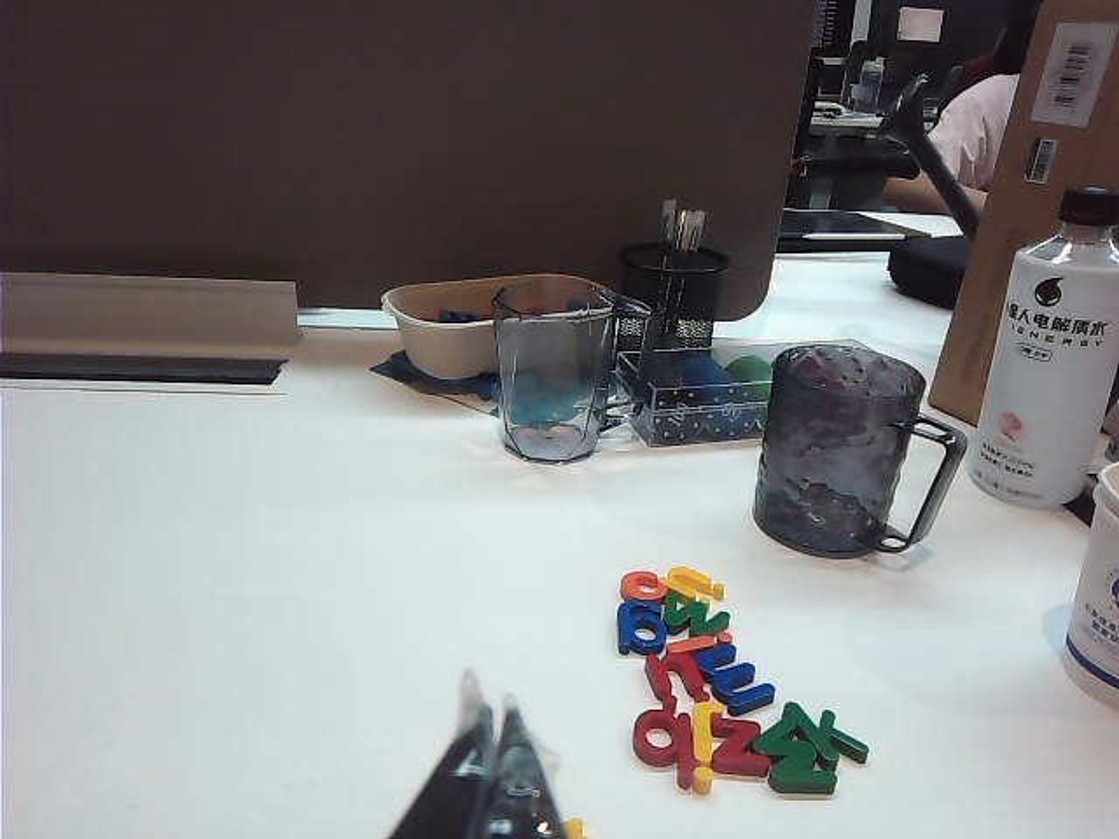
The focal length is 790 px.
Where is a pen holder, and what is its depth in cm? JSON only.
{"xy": [674, 284], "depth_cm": 63.3}
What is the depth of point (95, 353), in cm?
64.5
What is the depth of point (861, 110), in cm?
310.8
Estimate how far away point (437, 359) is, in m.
0.597
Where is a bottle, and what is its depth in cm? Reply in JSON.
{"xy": [1055, 362], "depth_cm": 46.1}
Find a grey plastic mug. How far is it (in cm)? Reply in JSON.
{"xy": [845, 418], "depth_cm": 41.1}
